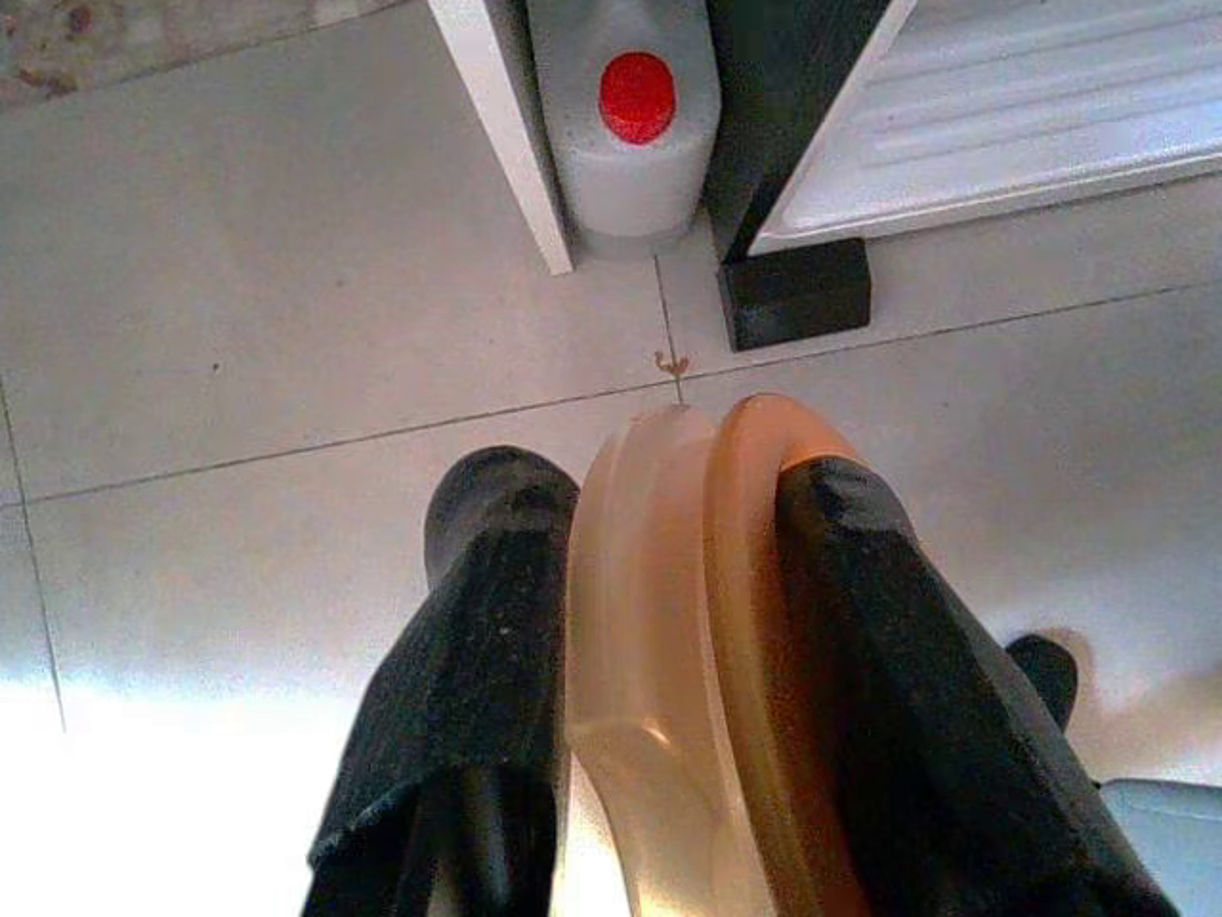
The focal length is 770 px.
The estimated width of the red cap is 42 mm.
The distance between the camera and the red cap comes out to 427 mm.
